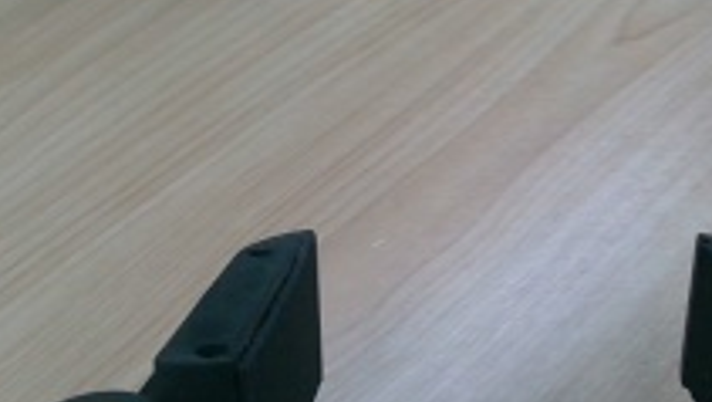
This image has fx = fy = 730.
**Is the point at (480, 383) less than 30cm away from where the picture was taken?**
Yes.

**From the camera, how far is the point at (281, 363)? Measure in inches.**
3.3in.

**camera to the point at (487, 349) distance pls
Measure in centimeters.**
13.7cm.

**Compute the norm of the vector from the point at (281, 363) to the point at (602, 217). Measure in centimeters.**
9.2cm.

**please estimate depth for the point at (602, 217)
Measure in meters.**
0.151m.

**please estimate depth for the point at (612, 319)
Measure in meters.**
0.135m.

